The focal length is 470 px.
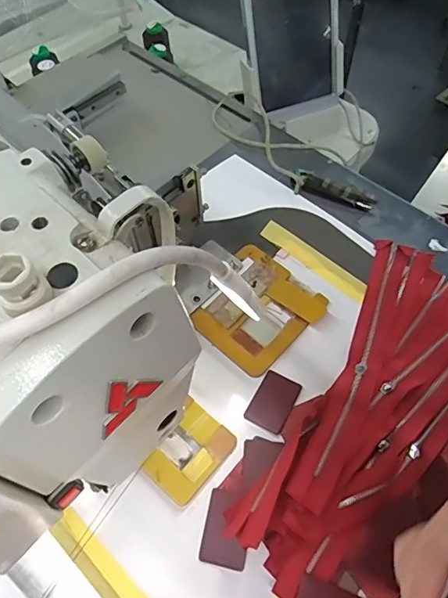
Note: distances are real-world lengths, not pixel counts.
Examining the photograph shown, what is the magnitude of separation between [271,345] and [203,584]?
20.3 centimetres

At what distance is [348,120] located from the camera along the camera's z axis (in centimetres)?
79.6

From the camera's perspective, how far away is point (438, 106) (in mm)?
1955

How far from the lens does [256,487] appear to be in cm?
38.1

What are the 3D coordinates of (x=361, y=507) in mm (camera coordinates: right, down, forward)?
(107, 162, 380)

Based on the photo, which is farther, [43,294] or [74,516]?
[74,516]

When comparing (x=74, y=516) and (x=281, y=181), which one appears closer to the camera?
(x=74, y=516)

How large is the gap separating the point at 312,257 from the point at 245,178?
0.493 feet

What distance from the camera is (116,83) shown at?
0.604 metres

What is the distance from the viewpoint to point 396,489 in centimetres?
39.1

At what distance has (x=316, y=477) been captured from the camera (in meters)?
0.384

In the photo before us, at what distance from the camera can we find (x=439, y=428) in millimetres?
415

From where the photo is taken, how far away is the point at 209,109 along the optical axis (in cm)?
66.5

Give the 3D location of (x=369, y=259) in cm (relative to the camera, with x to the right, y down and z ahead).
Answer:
(15.8, -4.4, 51.4)

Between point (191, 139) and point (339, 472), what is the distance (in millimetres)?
464

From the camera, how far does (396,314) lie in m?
0.467

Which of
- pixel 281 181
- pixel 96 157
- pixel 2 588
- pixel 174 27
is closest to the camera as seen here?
pixel 96 157

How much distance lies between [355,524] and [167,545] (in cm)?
14.7

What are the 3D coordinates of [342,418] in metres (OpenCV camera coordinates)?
(0.099, 0.100, 0.406)

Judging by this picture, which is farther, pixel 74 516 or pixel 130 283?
pixel 74 516

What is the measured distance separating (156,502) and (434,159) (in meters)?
1.814

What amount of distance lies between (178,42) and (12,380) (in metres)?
0.955

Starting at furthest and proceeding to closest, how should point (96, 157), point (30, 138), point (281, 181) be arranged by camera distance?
point (281, 181), point (30, 138), point (96, 157)
